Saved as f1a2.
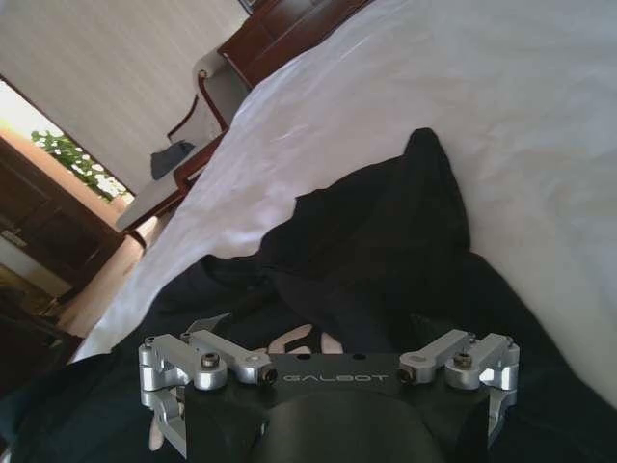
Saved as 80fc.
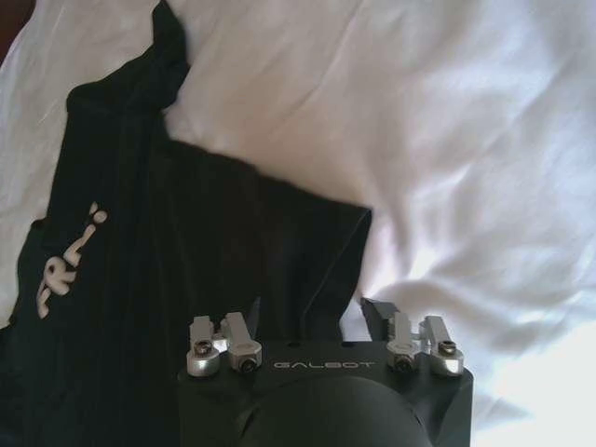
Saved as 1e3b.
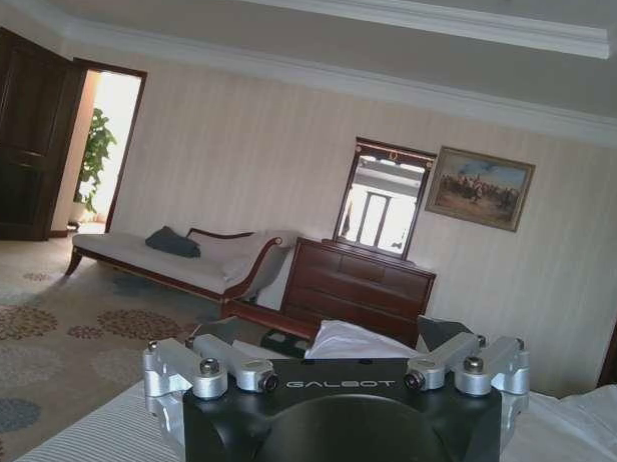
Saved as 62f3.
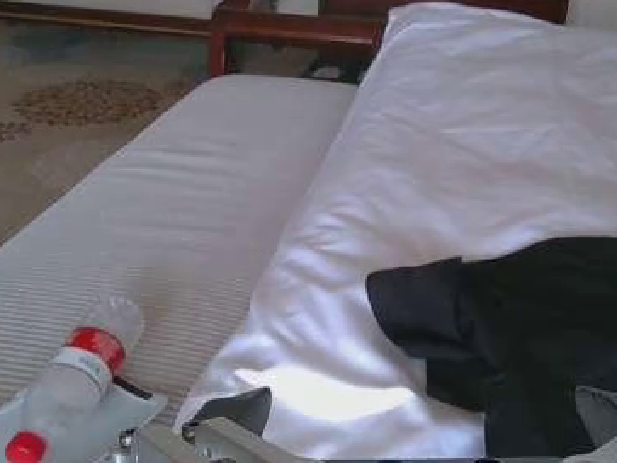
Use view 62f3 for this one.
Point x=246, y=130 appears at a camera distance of 1.42 meters.
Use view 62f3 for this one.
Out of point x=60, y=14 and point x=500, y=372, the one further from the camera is point x=60, y=14.
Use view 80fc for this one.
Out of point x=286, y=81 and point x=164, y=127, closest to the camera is point x=286, y=81.
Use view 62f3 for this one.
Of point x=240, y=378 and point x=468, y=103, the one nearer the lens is point x=240, y=378.
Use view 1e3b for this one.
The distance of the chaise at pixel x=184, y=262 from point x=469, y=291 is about 2.50 meters.
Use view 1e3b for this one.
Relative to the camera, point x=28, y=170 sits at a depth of 4.00 meters.
